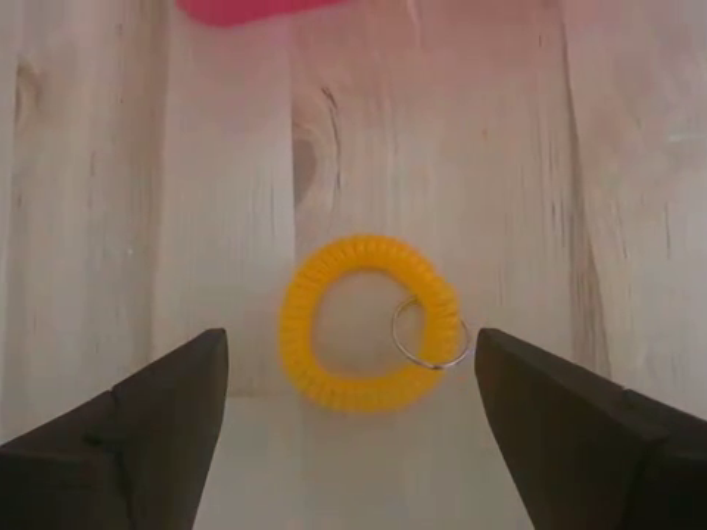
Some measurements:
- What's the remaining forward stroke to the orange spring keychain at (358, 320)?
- Approx. 3.6 centimeters
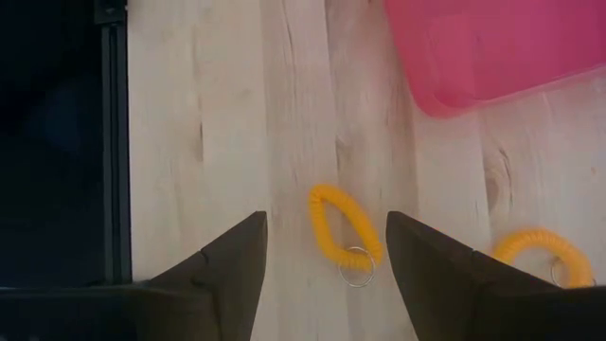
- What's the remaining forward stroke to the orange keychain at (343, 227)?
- Approx. 8.0 centimeters
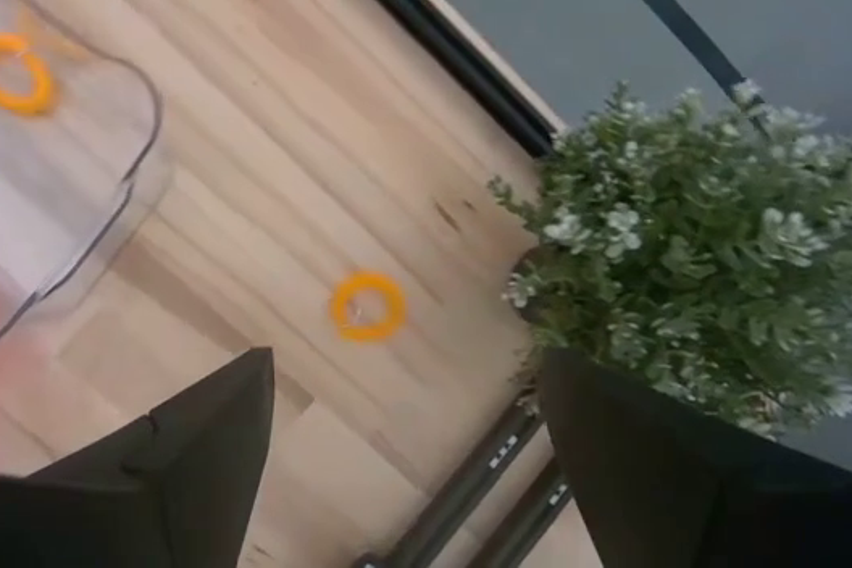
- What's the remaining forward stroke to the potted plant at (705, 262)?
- Approx. 11.8 centimeters
